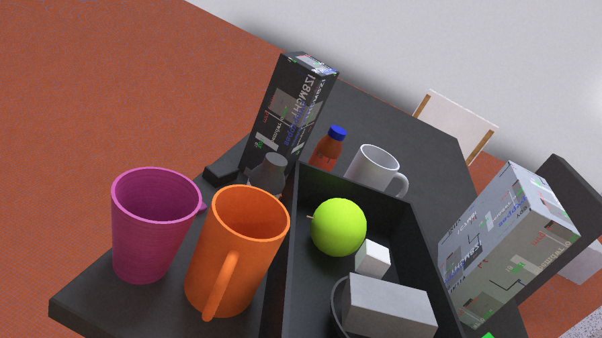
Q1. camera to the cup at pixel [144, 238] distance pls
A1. approximately 0.303 m

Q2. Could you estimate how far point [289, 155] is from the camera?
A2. approximately 0.540 m

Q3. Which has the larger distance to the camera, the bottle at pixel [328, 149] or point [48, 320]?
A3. point [48, 320]

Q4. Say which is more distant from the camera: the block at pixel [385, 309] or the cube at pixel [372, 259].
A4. the cube

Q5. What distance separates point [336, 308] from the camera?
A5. approximately 0.404 m

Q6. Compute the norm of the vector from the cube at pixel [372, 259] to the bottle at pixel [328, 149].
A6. approximately 0.219 m

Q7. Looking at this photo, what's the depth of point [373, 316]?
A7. approximately 0.350 m

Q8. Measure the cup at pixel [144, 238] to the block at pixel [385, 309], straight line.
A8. approximately 0.240 m

